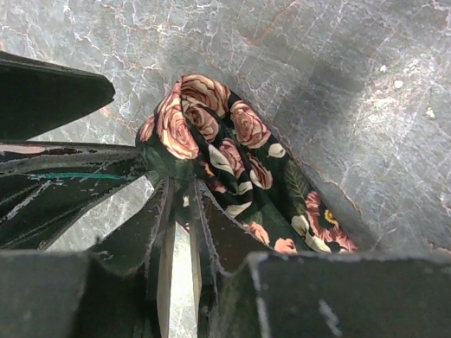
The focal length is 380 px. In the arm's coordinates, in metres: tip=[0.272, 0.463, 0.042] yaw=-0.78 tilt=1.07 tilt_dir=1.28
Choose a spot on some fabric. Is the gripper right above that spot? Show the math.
Fabric: pixel (206, 138)
Where the gripper would land: (181, 186)
Error right in the picture ~ 0.007 m
Error up in the picture ~ 0.018 m
Picture right, in the arm's axes = (cos(yaw), sin(yaw)) = (cos(-0.78), sin(-0.78)) = (0.711, -0.703)
Picture up, in the arm's axes = (-sin(yaw), cos(yaw)) = (0.703, 0.711)
Move = error right * picture right + error up * picture up = 0.007 * (0.711, -0.703) + 0.018 * (0.703, 0.711) = (0.018, 0.008) m
Target = tip + move = (0.272, 0.463) + (0.018, 0.008) = (0.290, 0.471) m
Distance to move = sqrt(0.018**2 + 0.008**2) = 0.01970 m
Lined up (within 0.02 m)? 0.01970 < 0.02, so yes
